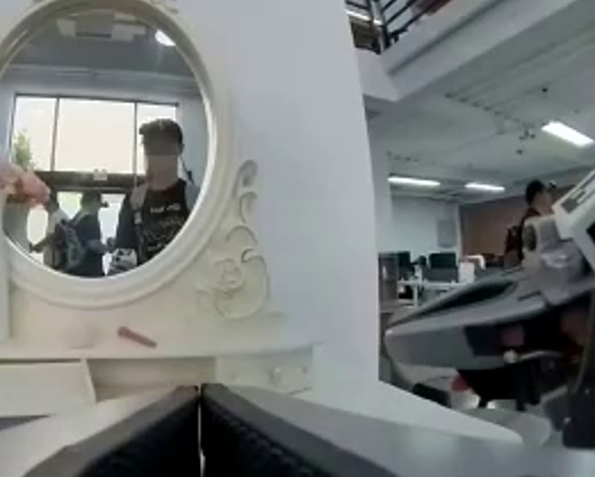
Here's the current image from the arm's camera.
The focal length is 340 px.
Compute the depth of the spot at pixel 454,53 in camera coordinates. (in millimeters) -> About 2439 mm
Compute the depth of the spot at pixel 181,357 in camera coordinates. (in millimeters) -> About 463 mm
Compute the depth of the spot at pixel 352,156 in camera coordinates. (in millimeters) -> About 840 mm
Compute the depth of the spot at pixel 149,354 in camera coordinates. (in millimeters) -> About 441 mm
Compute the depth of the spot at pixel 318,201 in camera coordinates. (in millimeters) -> About 762 mm
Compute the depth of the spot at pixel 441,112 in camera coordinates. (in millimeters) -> About 3539 mm
